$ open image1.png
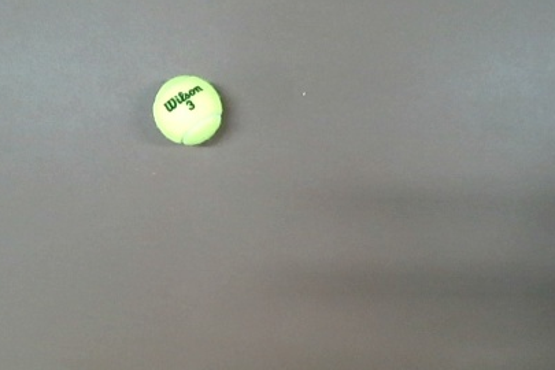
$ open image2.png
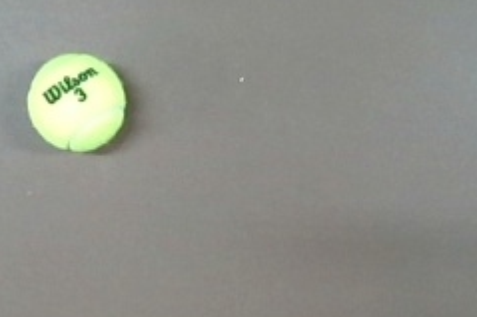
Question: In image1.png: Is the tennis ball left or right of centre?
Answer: Left

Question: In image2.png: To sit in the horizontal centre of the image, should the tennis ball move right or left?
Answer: Right

